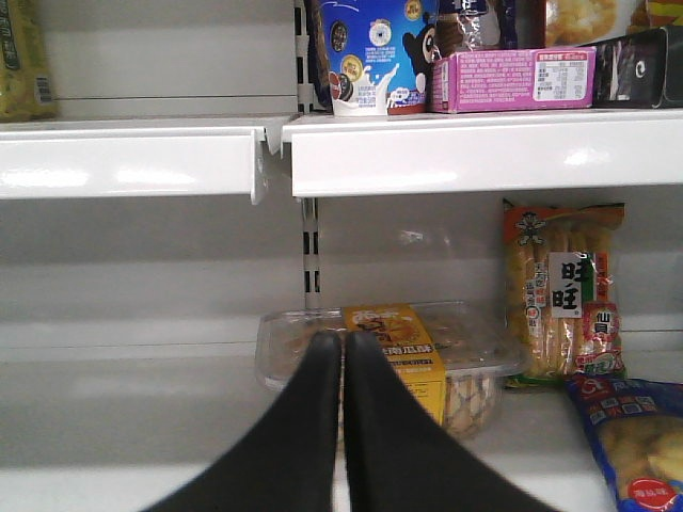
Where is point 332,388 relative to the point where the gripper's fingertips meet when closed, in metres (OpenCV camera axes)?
(-0.002, -0.004, -0.029)

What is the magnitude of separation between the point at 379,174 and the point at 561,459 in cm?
36.5

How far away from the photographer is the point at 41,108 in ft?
1.778

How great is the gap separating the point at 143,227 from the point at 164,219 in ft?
0.092

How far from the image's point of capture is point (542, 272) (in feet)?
1.904

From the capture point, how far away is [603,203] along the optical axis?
0.620 metres

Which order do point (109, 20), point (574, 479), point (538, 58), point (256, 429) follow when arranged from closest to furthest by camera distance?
1. point (256, 429)
2. point (538, 58)
3. point (574, 479)
4. point (109, 20)

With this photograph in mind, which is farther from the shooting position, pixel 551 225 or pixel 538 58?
pixel 551 225

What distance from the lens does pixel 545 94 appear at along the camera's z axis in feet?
1.040

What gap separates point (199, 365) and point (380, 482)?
628mm

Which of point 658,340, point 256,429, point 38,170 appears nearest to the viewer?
point 256,429

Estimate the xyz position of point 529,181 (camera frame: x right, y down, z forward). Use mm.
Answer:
(81, -25, 232)

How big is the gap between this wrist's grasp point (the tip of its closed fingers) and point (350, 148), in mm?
132

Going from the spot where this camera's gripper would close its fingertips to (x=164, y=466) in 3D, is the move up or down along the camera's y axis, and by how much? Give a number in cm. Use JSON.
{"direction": "down", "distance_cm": 17.4}

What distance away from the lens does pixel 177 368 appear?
64.8 centimetres

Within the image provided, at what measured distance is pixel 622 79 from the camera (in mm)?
298

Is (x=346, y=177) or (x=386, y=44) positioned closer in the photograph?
(x=346, y=177)

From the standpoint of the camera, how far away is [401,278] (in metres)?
0.646

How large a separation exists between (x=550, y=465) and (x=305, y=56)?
0.473 meters

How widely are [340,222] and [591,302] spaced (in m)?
0.289

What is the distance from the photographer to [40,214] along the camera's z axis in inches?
24.65

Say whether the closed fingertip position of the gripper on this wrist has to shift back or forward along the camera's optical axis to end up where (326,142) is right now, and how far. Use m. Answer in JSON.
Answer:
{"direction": "forward", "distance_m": 0.113}

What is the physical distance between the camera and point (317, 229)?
63.2 cm

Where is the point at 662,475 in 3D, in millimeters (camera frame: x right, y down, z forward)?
(235, 174, 394)

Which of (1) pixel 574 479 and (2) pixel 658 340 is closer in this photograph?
(1) pixel 574 479

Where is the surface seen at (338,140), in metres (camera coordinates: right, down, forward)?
(-0.002, -0.044, 0.233)

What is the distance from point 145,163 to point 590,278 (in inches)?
19.25
